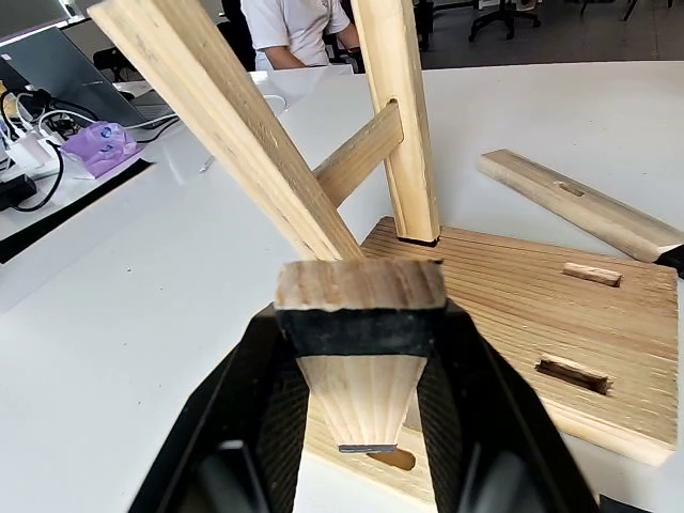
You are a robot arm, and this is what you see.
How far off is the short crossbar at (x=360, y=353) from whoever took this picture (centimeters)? The camera is 7.2 centimeters from the short crossbar at (x=360, y=353).
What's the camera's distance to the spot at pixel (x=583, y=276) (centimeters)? 24.1 centimeters.
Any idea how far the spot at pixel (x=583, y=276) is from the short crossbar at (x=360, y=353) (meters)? About 0.239 meters apart.
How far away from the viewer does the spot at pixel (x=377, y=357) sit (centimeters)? I'd say 7.3 centimeters.
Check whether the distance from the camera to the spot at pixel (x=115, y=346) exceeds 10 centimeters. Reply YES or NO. YES
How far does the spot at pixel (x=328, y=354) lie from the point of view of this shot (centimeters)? Around 7.2 centimeters.
